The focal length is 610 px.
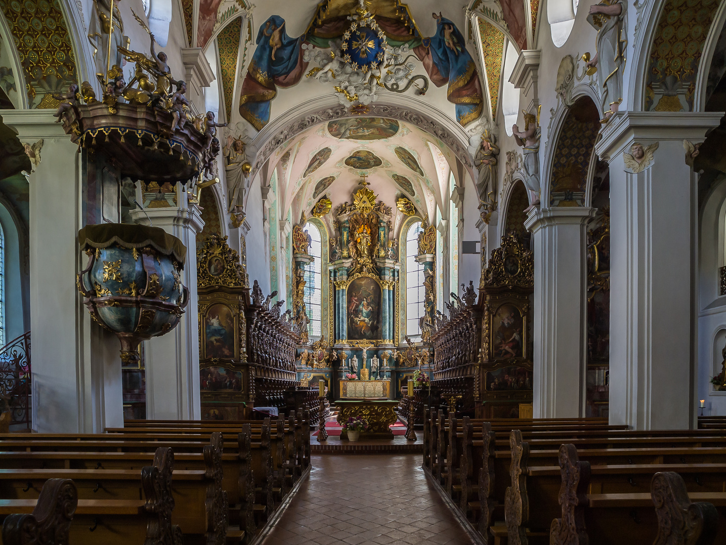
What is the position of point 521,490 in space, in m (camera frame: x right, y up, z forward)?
(0.97, -1.34, 3.75)

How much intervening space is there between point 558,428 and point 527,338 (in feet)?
19.5

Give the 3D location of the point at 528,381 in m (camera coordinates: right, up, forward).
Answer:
(3.16, -2.08, 11.64)

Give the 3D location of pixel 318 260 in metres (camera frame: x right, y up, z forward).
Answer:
(-1.90, 0.52, 26.36)

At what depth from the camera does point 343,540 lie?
203 inches

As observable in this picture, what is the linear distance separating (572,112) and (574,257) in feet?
7.18

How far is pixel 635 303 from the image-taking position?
20.5 ft

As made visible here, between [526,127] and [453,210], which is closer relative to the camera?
[526,127]

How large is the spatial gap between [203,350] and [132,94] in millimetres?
7498

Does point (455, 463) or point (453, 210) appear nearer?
point (455, 463)

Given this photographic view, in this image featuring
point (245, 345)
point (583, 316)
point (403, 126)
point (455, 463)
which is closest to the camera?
point (455, 463)

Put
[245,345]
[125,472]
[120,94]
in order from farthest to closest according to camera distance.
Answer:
[245,345], [120,94], [125,472]

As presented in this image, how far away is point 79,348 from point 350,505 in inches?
125

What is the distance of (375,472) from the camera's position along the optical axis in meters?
8.69

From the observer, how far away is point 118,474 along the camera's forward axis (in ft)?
10.8

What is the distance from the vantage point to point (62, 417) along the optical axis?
220 inches

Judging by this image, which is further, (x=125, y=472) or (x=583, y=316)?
(x=583, y=316)

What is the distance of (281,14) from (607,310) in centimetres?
913

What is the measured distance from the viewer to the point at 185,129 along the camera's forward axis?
5.97m

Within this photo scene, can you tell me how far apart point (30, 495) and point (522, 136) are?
9.07 metres

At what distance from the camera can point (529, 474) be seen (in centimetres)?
372

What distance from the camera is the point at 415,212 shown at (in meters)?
25.1

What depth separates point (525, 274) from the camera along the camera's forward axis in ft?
38.6
